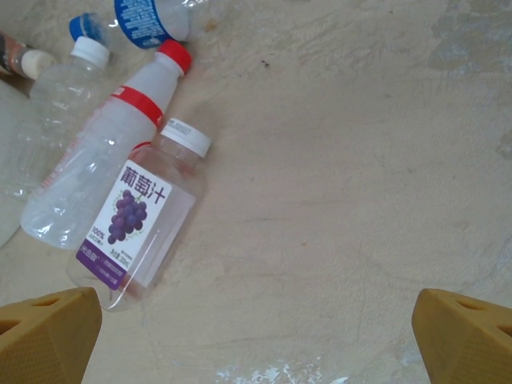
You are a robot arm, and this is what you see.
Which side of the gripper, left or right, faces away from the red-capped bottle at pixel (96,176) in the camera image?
Right.
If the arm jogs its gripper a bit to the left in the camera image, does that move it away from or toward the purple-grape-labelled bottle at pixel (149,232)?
Toward.
